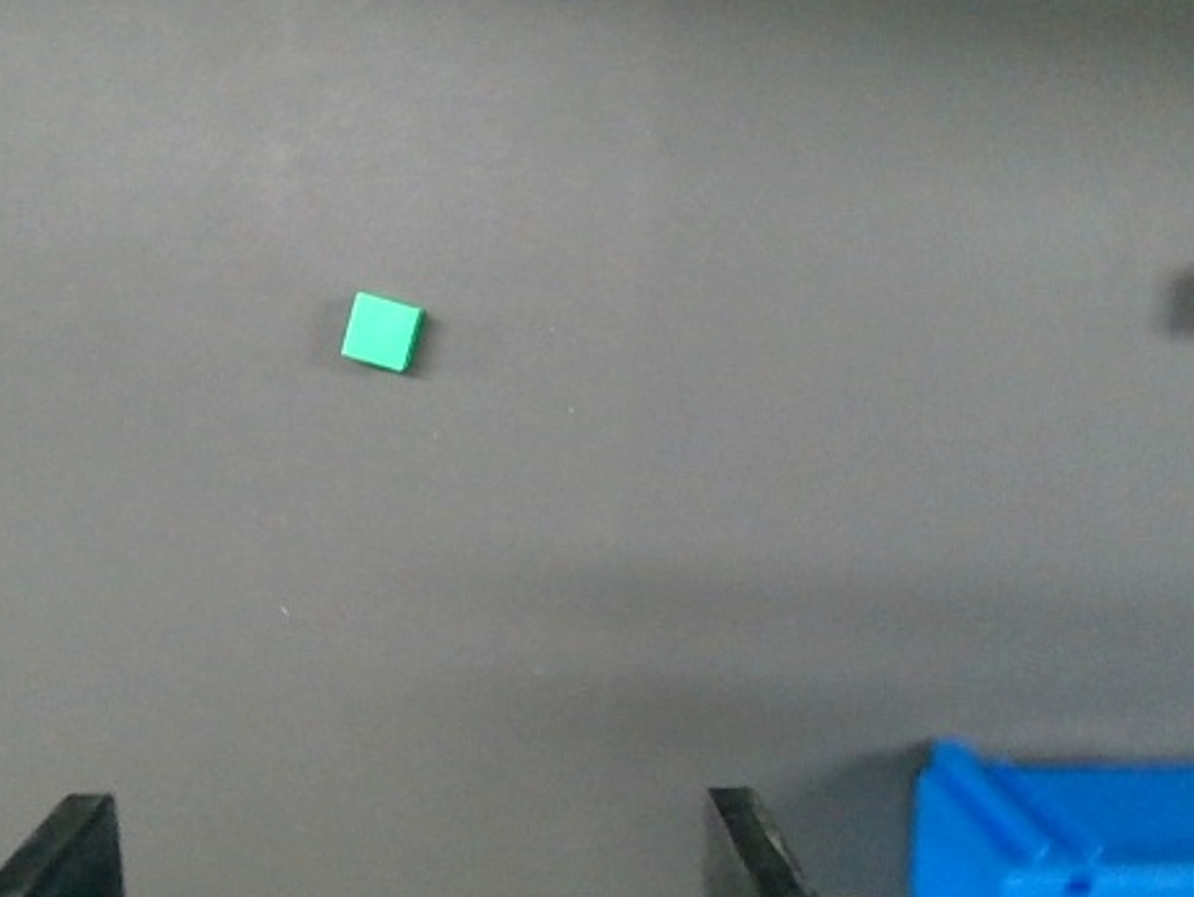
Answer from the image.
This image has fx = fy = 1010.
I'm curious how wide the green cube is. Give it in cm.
3.7 cm
